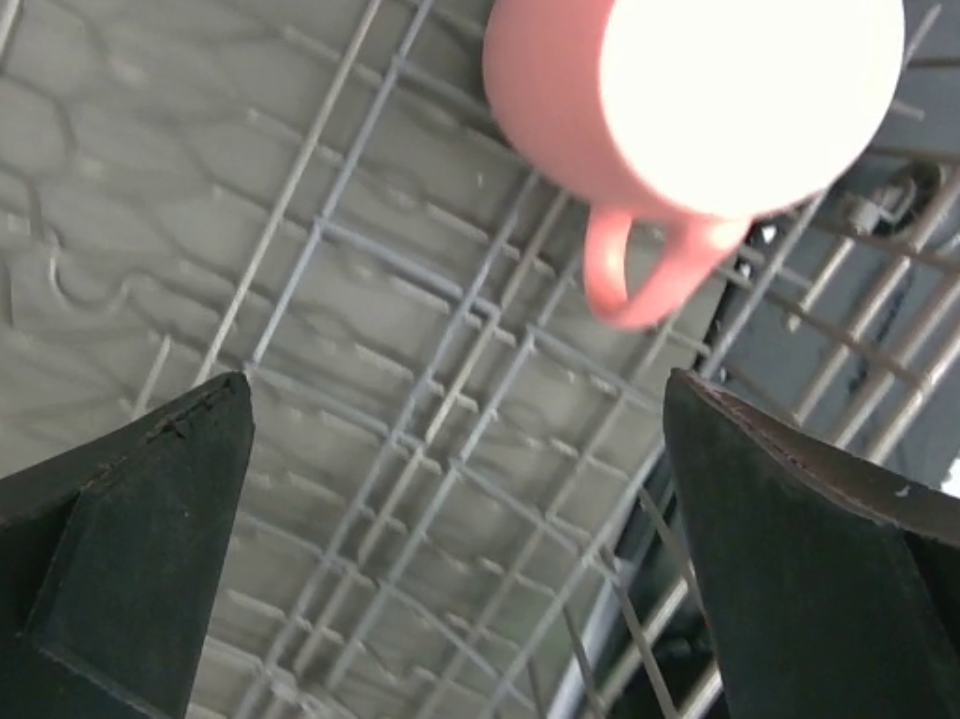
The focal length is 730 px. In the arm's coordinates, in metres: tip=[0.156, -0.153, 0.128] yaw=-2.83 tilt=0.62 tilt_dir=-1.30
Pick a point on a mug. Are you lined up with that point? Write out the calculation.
Mug: pixel (691, 51)
Where the gripper would land if it went straight down: (451, 271)
Error right in the picture ≈ 0.044 m
Error up in the picture ≈ 0.066 m
Picture right, in the arm's axes = (cos(yaw), sin(yaw)) = (cos(-2.83), sin(-2.83)) = (-0.952, -0.307)
Picture up, in the arm's axes = (-sin(yaw), cos(yaw)) = (0.307, -0.952)
Move = error right × picture right + error up × picture up = 0.044 × (-0.952, -0.307) + 0.066 × (0.307, -0.952) = (-0.022, -0.076) m
Goal = tip + move = (0.156, -0.153) + (-0.022, -0.076) = (0.134, -0.229) m
Length of the move = √((-0.022)² + (-0.076)²) = 0.079 m
Lined up (within 0.02 m)? 0.079 ≥ 0.02, so no
